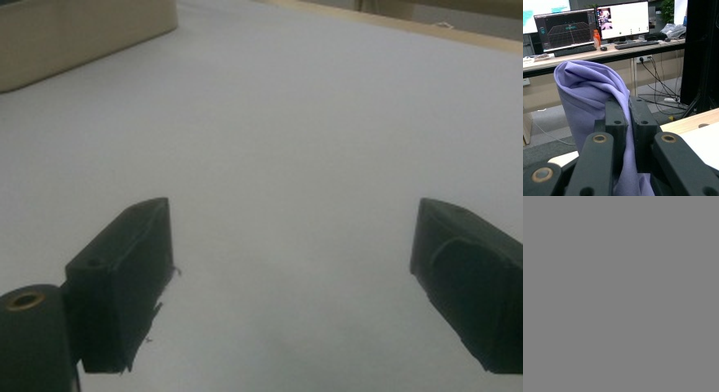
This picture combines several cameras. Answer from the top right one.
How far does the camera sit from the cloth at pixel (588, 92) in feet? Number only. 0.4
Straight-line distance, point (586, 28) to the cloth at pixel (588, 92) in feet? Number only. 6.3
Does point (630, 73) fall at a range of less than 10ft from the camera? Yes.
